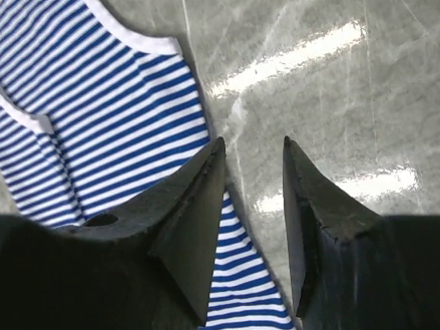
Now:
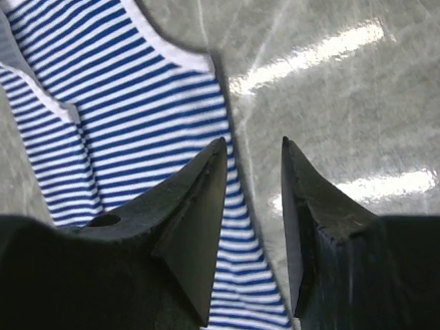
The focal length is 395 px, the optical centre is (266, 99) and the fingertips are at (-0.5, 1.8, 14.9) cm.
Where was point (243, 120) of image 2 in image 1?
[234, 137]
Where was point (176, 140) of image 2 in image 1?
[158, 144]
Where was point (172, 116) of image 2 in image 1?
[152, 119]
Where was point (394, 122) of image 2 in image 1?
[391, 141]
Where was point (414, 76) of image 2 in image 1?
[411, 94]
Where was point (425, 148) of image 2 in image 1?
[423, 167]
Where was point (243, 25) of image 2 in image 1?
[233, 40]
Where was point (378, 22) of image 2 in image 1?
[374, 39]
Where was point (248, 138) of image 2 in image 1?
[239, 156]
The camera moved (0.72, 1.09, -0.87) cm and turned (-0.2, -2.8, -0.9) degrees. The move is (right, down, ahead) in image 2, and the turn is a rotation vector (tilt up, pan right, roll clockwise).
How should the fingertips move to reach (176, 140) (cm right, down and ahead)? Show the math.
Same point in image 1: (158, 144)
Lens distortion: small
With the camera's turn undone = (158, 144) rotated by (0.2, 2.8, 0.9) degrees = (178, 141)
Parallax in x = 178 - 176 = 2 px, too small to triangulate
Depth ≈ 32.7 cm
Right of the camera = (x - centre x) × depth / focal length = (176 - 266) × 32.7 / 395 = -7.5 cm
Down from the camera = (y - centre y) × depth / focal length = (140 - 99) × 32.7 / 395 = 3.4 cm
Offset = (right, down, depth) - fingertips = (-7.5, 3.4, 32.7) - (-0.5, 1.8, 14.9) = (-7.0, 1.6, 17.8) cm
Between the fingers? no
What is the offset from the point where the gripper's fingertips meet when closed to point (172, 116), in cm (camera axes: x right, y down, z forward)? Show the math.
Same point in image 1: (152, 119)
Lens distortion: small
With the camera's turn undone = (152, 119) rotated by (0.2, 2.8, 0.9) degrees = (172, 116)
Parallax in x = 172 - 172 = 0 px, too small to triangulate
Depth ≈ 32.3 cm
Right of the camera = (x - centre x) × depth / focal length = (172 - 266) × 32.3 / 395 = -7.7 cm
Down from the camera = (y - centre y) × depth / focal length = (116 - 99) × 32.3 / 395 = 1.4 cm
Offset = (right, down, depth) - fingertips = (-7.7, 1.4, 32.3) - (-0.5, 1.8, 14.9) = (-7.2, -0.4, 17.4) cm
Between the fingers? no
